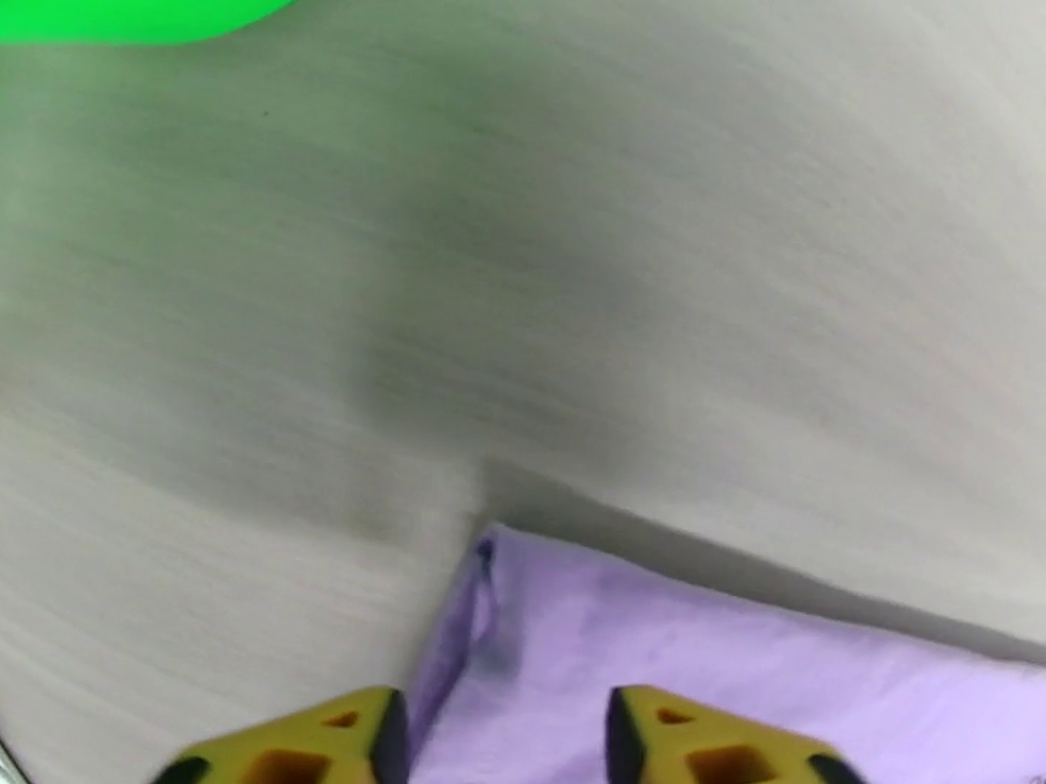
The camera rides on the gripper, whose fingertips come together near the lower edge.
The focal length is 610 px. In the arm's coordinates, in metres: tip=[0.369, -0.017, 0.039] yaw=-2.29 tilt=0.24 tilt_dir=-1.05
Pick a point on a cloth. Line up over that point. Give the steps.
Cloth: at (549, 624)
Where the gripper would land: (483, 626)
Gap right in the image ≈ 0.013 m
Gap up in the image ≈ 0.000 m
Image right, in the arm's axes = (cos(yaw), sin(yaw)) = (cos(-2.29), sin(-2.29)) = (-0.659, -0.752)
Image up, in the arm's axes = (-sin(yaw), cos(yaw)) = (0.752, -0.659)
Move = gap right × image right + gap up × image up = 0.013 × (-0.659, -0.752) + 0.000 × (0.752, -0.659) = (-0.009, -0.010) m
Goal = tip + move = (0.369, -0.017) + (-0.009, -0.010) = (0.360, -0.027) m
Distance to move = √((-0.009)² + (-0.010)²) = 0.013 m
Lined up before moving (within 0.02 m)? 0.013 < 0.02, so yes
